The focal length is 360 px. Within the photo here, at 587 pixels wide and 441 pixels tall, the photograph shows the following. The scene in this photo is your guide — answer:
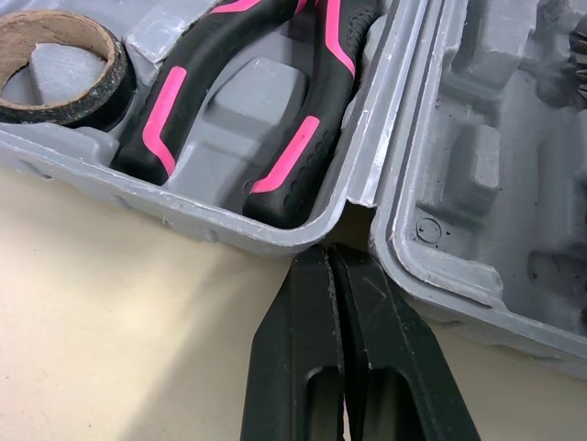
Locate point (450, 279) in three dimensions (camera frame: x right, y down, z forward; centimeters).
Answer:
(3.3, 1.3, 7.6)

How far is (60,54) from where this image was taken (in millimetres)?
96

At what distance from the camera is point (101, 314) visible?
0.094 metres

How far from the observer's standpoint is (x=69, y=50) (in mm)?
98

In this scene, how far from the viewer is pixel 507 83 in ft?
0.434

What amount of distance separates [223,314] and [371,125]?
6.2 cm

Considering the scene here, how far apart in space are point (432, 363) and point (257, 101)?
81 millimetres

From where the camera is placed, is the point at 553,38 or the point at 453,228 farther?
the point at 553,38

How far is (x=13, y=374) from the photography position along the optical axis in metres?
0.087

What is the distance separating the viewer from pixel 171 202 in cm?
7.6

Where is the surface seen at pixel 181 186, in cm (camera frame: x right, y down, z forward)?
(-3.0, -0.8, 9.3)

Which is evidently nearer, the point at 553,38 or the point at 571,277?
the point at 571,277

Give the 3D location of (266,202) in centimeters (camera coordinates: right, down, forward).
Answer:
(-0.7, -0.4, 8.1)

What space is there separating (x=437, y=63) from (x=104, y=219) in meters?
0.103

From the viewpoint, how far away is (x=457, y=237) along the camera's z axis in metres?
0.105

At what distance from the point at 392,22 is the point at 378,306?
8.3cm

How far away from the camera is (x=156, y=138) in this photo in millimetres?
86

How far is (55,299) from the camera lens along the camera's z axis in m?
0.095

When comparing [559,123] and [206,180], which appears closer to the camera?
[206,180]
